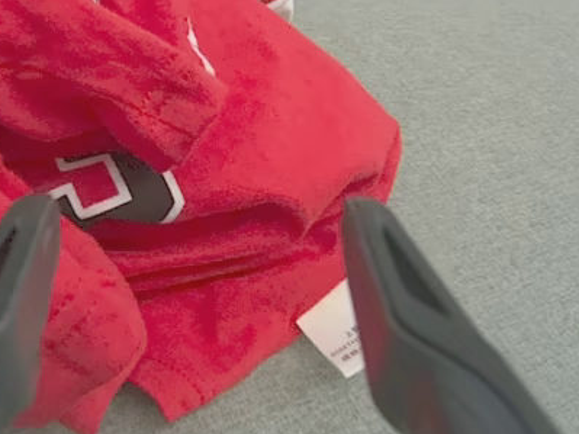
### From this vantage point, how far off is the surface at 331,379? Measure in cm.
23.9

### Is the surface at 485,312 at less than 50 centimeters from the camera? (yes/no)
yes

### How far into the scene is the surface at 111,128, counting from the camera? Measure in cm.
15.5

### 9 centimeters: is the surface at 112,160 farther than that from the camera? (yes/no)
yes

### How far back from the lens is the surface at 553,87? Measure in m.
0.451

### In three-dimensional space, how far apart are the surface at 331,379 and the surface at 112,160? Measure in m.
0.116

